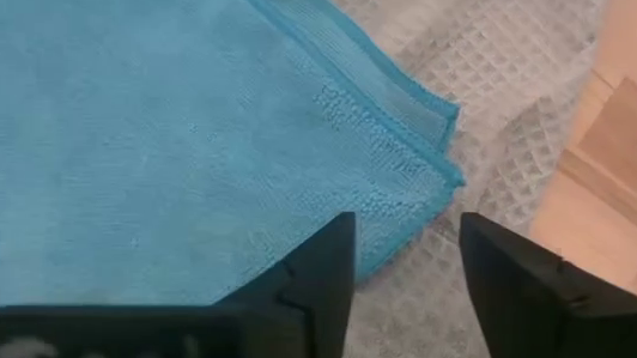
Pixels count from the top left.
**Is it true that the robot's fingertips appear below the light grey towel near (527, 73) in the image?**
yes

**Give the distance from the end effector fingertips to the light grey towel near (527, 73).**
0.103 metres

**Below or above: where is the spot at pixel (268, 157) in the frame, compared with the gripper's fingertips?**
above

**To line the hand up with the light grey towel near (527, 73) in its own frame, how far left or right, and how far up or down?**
right: 0.059 metres and up: 0.031 metres

